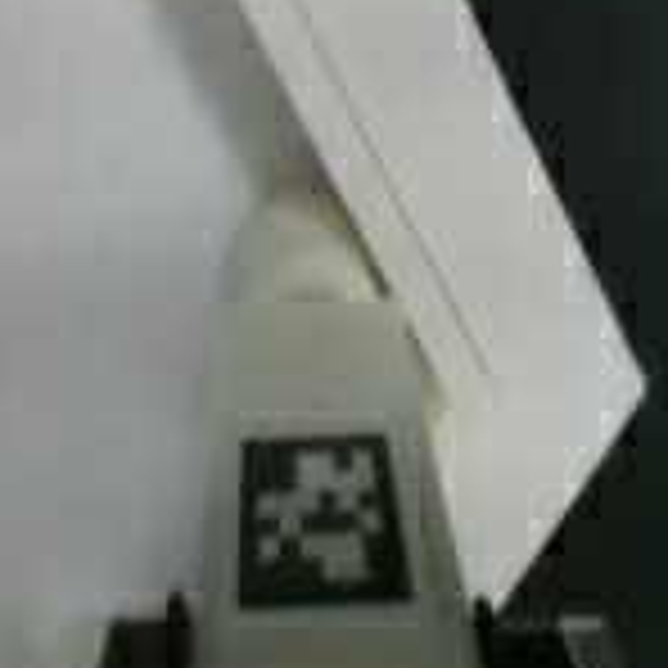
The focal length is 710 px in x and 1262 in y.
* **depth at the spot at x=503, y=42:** 0.15m
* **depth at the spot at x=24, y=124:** 0.14m
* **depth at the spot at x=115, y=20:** 0.14m
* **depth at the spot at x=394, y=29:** 0.12m
